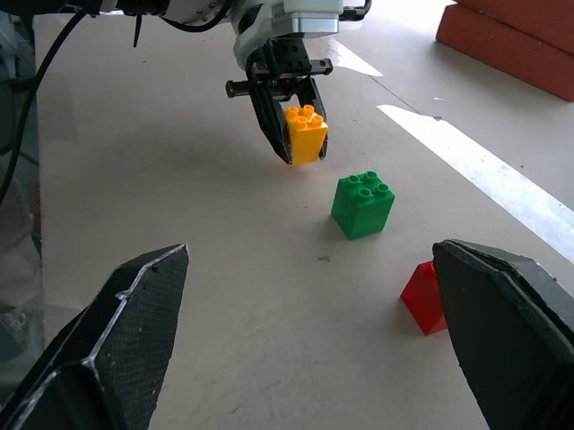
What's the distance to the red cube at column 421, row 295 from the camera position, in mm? 210 millimeters
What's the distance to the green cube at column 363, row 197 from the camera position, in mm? 240 millimeters
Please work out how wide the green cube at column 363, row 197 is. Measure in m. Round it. 0.05 meters
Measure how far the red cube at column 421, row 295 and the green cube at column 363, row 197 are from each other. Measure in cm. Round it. 7 centimeters
